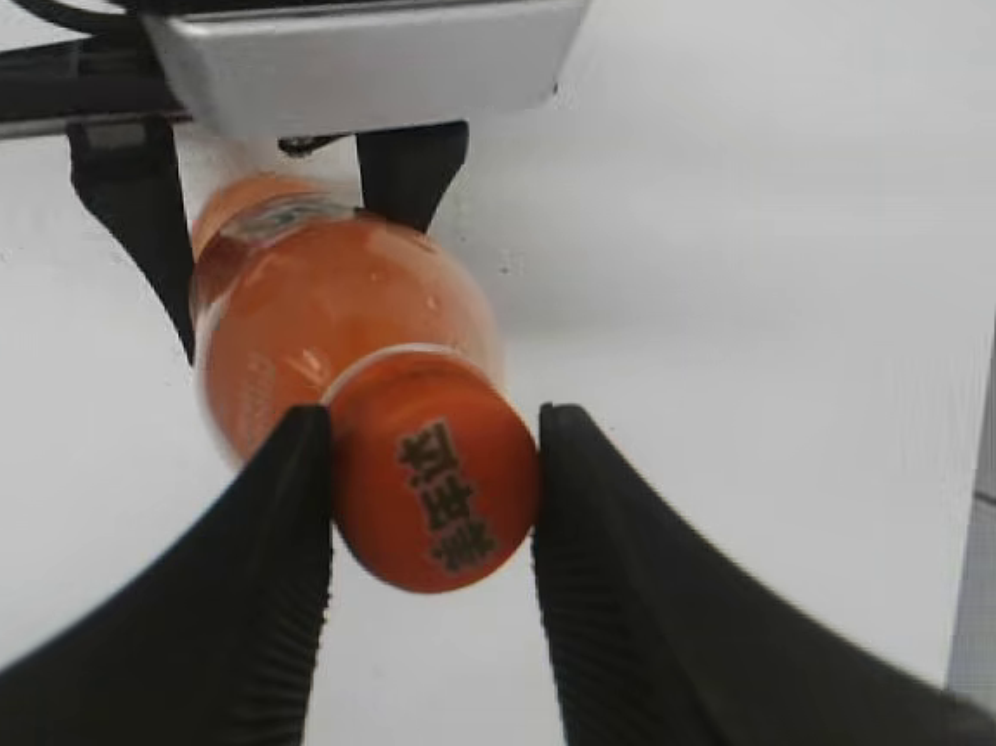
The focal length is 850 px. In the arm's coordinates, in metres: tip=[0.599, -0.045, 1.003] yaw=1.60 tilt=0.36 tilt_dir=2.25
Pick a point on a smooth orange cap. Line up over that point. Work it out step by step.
Smooth orange cap: at (440, 497)
Where the gripper would land: (437, 477)
Offset right in the picture ≈ -0.003 m
Offset up in the picture ≈ 0.002 m
Picture right, in the arm's axes = (cos(yaw), sin(yaw)) = (cos(1.60), sin(1.60)) = (-0.029, 1.000)
Picture up, in the arm's axes = (-sin(yaw), cos(yaw)) = (-1.000, -0.029)
Move = offset right · picture right + offset up · picture up = -0.003 · (-0.029, 1.000) + 0.002 · (-1.000, -0.029) = (-0.002, -0.003) m
Goal = tip + move = (0.599, -0.045) + (-0.002, -0.003) = (0.597, -0.048) m
Distance to move = √((-0.002)² + (-0.003)²) = 0.004 m
Already lined up (within 0.02 m)? 0.004 < 0.02, so yes
